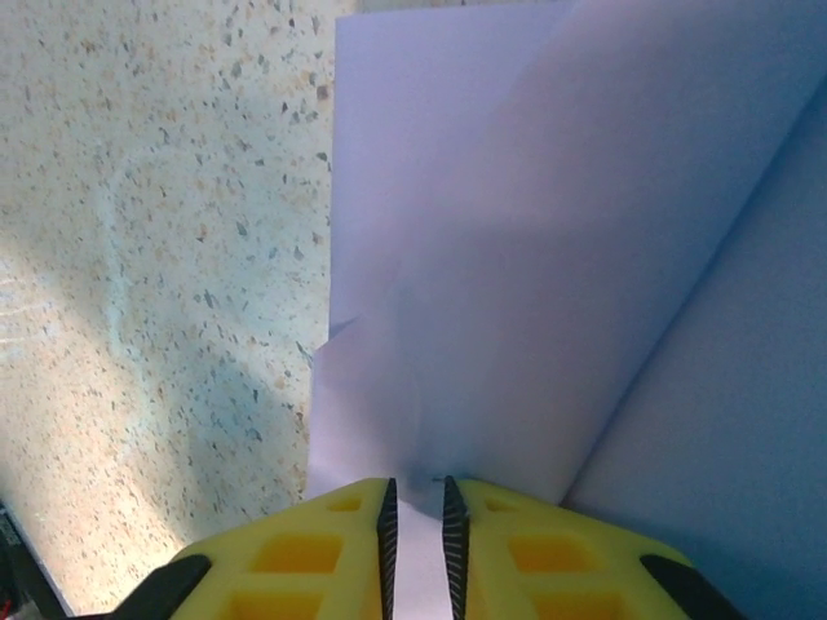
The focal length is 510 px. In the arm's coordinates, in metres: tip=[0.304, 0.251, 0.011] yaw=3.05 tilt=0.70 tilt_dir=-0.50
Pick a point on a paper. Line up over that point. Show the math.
Paper: at (549, 164)
Where the gripper would land: (433, 495)
Error right in the picture ~ 0.021 m
Error up in the picture ~ 0.059 m
Picture right, in the arm's axes = (cos(yaw), sin(yaw)) = (cos(3.05), sin(3.05)) = (-0.996, 0.091)
Picture up, in the arm's axes = (-sin(yaw), cos(yaw)) = (-0.091, -0.996)
Move = error right * picture right + error up * picture up = 0.021 * (-0.996, 0.091) + 0.059 * (-0.091, -0.996) = (-0.026, -0.057) m
New position = tip + move = (0.304, 0.251) + (-0.026, -0.057) = (0.278, 0.194) m
Distance to move = sqrt((-0.026)**2 + (-0.057)**2) = 0.063 m
Lined up before moving (within 0.02 m)? 0.063 >= 0.02, so no
